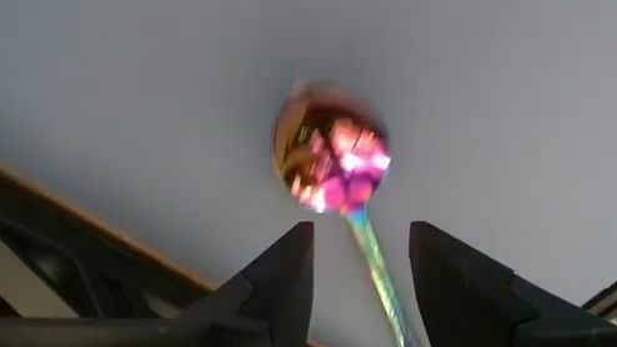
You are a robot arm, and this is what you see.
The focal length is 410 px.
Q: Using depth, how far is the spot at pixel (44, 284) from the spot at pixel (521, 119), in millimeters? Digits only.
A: 217
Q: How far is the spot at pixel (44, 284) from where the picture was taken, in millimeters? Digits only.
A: 168
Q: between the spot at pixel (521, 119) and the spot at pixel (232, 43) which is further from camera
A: spot at pixel (521, 119)
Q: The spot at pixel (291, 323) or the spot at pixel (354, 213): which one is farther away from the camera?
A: spot at pixel (354, 213)
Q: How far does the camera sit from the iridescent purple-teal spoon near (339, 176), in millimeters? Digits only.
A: 167
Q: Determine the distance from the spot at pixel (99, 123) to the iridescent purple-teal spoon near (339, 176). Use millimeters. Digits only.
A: 97
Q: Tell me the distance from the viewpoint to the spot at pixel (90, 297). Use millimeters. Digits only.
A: 173
